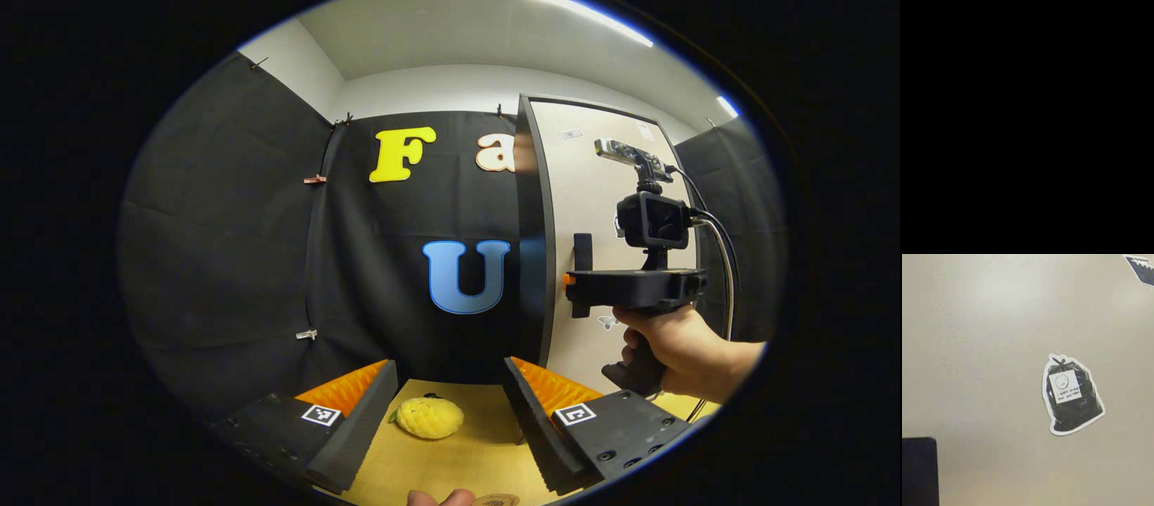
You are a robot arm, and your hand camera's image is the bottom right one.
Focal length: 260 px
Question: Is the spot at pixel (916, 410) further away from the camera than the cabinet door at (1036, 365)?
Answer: No

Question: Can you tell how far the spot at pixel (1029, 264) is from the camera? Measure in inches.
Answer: 8.6 in

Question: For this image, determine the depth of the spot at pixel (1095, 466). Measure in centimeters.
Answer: 20.0 cm

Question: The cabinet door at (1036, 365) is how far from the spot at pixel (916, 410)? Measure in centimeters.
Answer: 9.3 cm

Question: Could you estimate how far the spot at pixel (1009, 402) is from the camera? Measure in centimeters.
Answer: 17.3 cm

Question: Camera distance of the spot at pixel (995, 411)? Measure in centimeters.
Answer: 16.7 cm

